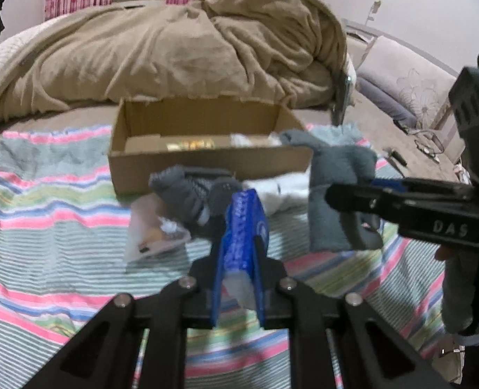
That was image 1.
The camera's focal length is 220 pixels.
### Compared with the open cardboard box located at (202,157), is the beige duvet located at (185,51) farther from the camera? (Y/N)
Y

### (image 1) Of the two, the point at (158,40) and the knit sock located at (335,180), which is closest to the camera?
The knit sock located at (335,180)

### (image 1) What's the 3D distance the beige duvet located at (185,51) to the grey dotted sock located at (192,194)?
388mm

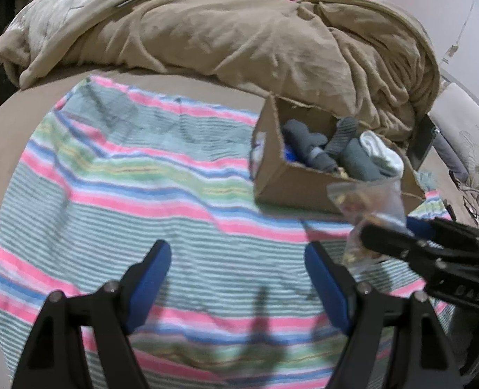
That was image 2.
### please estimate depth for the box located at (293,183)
193mm

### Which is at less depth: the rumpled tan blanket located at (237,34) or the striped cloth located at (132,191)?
The striped cloth

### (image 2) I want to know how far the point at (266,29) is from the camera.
338mm

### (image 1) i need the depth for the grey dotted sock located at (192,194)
177mm

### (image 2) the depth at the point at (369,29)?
345mm

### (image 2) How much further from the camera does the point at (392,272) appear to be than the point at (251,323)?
63mm

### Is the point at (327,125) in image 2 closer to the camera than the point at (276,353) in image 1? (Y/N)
N

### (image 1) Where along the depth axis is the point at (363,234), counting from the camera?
150mm

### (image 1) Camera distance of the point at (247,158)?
234mm

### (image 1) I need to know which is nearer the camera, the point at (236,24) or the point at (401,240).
The point at (401,240)

